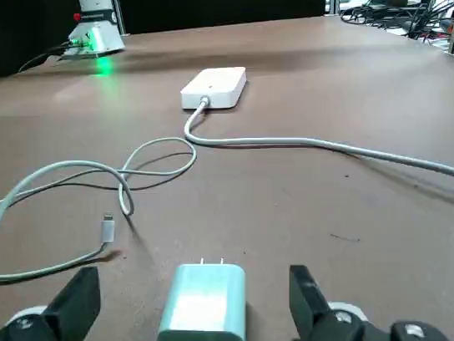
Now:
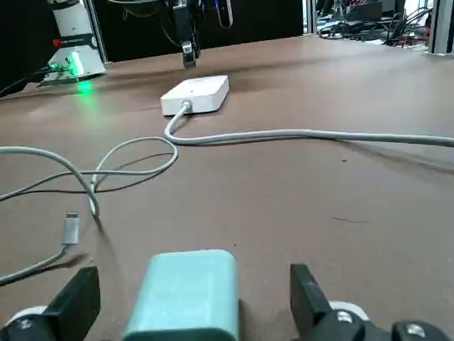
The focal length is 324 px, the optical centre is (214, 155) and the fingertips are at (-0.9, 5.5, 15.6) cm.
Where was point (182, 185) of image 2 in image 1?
[201, 189]
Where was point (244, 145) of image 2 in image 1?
[259, 150]
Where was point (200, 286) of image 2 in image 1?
[217, 296]
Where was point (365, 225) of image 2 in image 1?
[360, 244]
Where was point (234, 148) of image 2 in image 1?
[249, 152]
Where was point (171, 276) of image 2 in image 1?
[194, 284]
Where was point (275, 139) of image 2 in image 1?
[288, 147]
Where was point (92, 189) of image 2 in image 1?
[122, 189]
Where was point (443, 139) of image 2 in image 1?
[441, 167]
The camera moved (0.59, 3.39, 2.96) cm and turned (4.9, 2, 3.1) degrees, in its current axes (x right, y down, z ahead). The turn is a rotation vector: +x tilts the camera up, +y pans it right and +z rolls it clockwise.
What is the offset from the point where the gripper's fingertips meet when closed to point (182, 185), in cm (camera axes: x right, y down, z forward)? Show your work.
Match in image 1: (201, 189)
Lens distortion: small
With the camera's turn undone = (201, 189) rotated by (-4.9, -2, -3.1) degrees = (192, 218)
Parallax in y = 218 - 185 = 33 px
Pixels from centre = 218 - 155 = 63 px
Depth = (focal length * move down - pixels from centre * move ahead) / parallax = (324 * 3.39 - 63 * 2.96) / 33 = (1098.36 - 186.48) / 33 = 911.88 / 33 = 27.6 cm
Right of the camera = (x - centre x) * depth / focal length = (182 - 214) * 27.6 / 324 = -2.7 cm
Down from the camera = (y - centre y) * depth / focal length = (185 - 155) * 27.6 / 324 = 2.6 cm
Offset = (right, down, depth) - fingertips = (-2.7, 2.6, 27.6) - (-0.9, 5.5, 15.6) = (-1.8, -2.9, 12.0) cm
Between the fingers? no
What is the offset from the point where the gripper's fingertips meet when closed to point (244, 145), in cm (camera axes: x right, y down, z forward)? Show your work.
Match in image 1: (259, 150)
Lens distortion: small
With the camera's turn undone = (259, 150) rotated by (-4.9, -2, -3.1) degrees = (248, 176)
Parallax in y = 176 - 145 = 31 px
Pixels from centre = 176 - 155 = 21 px
Depth = (focal length * move down - pixels from centre * move ahead) / parallax = (324 * 3.39 - 21 * 2.96) / 31 = (1098.36 - 62.16) / 31 = 1036.2 / 31 = 33.4 cm
Right of the camera = (x - centre x) * depth / focal length = (244 - 214) * 33.4 / 324 = 3.1 cm
Down from the camera = (y - centre y) * depth / focal length = (145 - 155) * 33.4 / 324 = -1.0 cm
Offset = (right, down, depth) - fingertips = (3.1, -1.0, 33.4) - (-0.9, 5.5, 15.6) = (4.0, -6.5, 17.8) cm
Between the fingers? no
